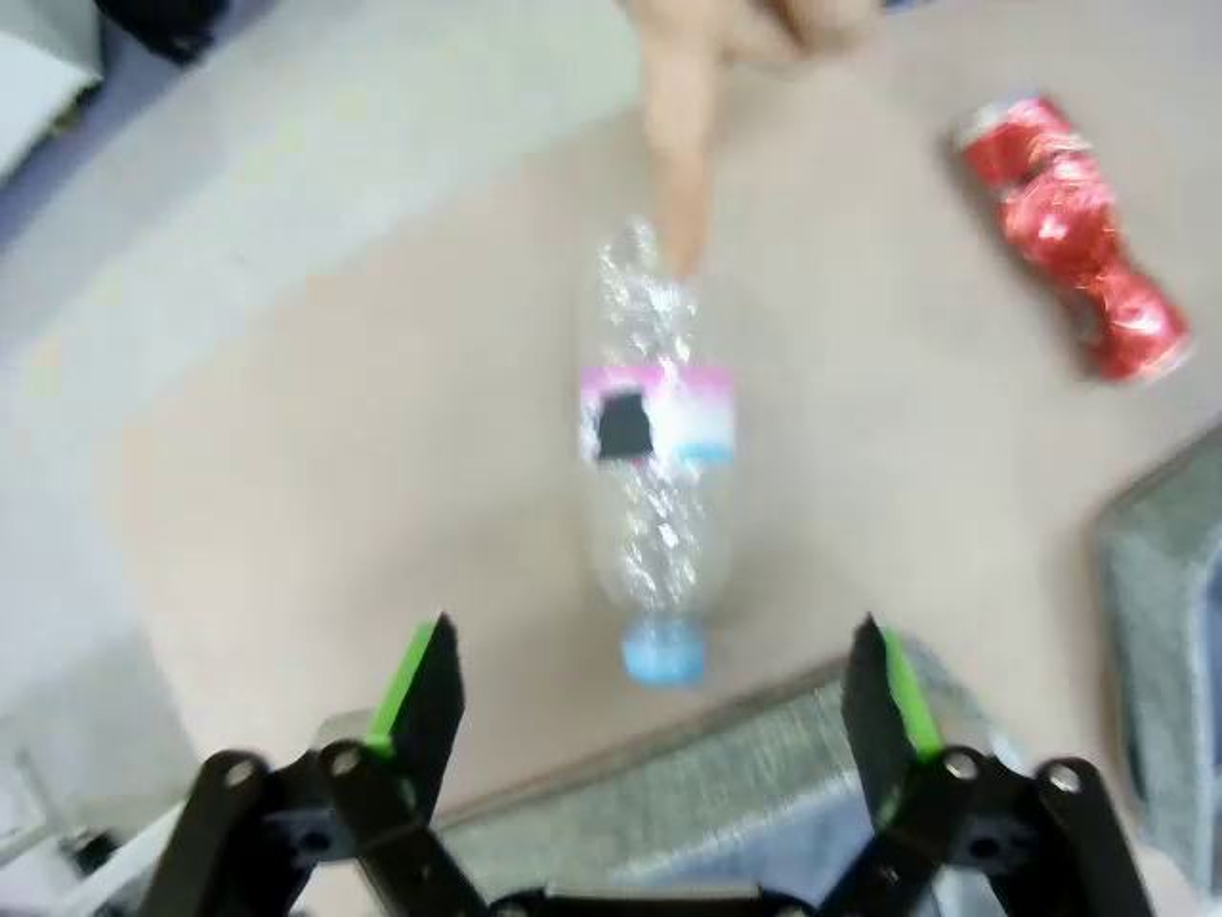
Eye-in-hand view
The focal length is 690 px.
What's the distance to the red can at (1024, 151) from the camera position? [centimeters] 22.3 cm
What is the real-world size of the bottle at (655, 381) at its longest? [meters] 0.166 m
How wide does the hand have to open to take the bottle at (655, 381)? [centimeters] 5.4 cm
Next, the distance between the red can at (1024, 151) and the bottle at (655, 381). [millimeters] 178 mm
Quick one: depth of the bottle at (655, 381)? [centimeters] 23.7 cm
